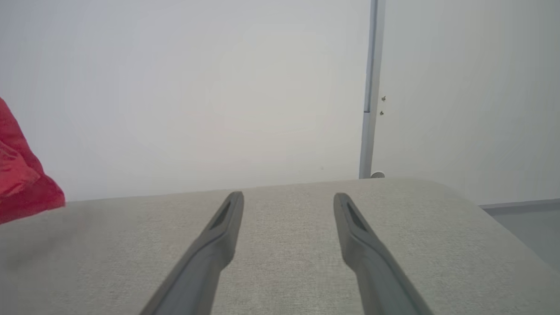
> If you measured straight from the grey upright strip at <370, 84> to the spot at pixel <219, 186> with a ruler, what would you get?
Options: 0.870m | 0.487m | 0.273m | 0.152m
0.487m
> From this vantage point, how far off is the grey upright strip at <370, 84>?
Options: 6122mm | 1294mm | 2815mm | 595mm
595mm
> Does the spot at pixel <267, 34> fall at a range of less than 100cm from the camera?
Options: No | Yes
Yes
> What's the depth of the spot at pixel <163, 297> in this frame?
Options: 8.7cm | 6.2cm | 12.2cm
6.2cm
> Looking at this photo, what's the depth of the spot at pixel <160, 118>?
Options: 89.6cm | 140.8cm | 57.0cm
57.0cm
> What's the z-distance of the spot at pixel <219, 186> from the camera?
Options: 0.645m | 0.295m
0.645m
